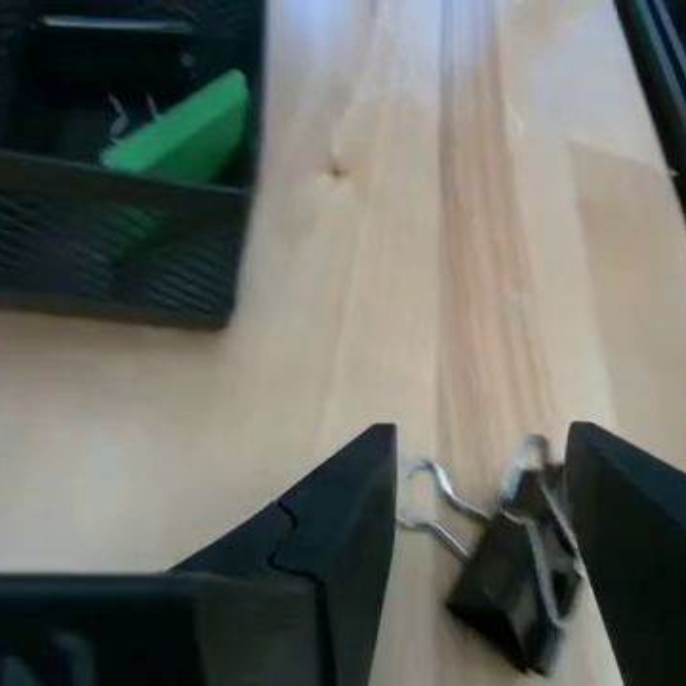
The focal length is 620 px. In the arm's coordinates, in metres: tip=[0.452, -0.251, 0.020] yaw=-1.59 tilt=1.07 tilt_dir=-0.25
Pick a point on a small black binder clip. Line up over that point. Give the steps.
Small black binder clip: pixel (513, 593)
Where the gripper would land: (431, 495)
Offset right in the picture ~ 0.010 m
Offset up in the picture ~ -0.020 m
Picture right, in the arm's axes = (cos(yaw), sin(yaw)) = (cos(-1.59), sin(-1.59)) = (-0.019, -1.000)
Picture up, in the arm's axes = (-sin(yaw), cos(yaw)) = (1.000, -0.019)
Move = offset right * picture right + offset up * picture up = 0.010 * (-0.019, -1.000) + (-0.020) * (1.000, -0.019) = (-0.020, -0.010) m
Target = tip + move = (0.452, -0.251) + (-0.020, -0.010) = (0.432, -0.261) m
Distance to move = sqrt((-0.020)**2 + (-0.010)**2) = 0.022 m
Lined up before moving (within 0.02 m)? 0.022 >= 0.02, so no
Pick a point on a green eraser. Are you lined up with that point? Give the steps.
Green eraser: pixel (180, 149)
Where the gripper would land: (431, 495)
Offset right in the picture ~ -0.062 m
Offset up in the picture ~ 0.055 m
Picture right, in the arm's axes = (cos(yaw), sin(yaw)) = (cos(-1.59), sin(-1.59)) = (-0.019, -1.000)
Picture up, in the arm's axes = (-sin(yaw), cos(yaw)) = (1.000, -0.019)
Move = offset right * picture right + offset up * picture up = -0.062 * (-0.019, -1.000) + 0.055 * (1.000, -0.019) = (0.056, 0.061) m
Target = tip + move = (0.452, -0.251) + (0.056, 0.061) = (0.508, -0.190) m
Distance to move = sqrt(0.056**2 + 0.061**2) = 0.083 m
Lined up (within 0.02 m)? 0.083 >= 0.02, so no
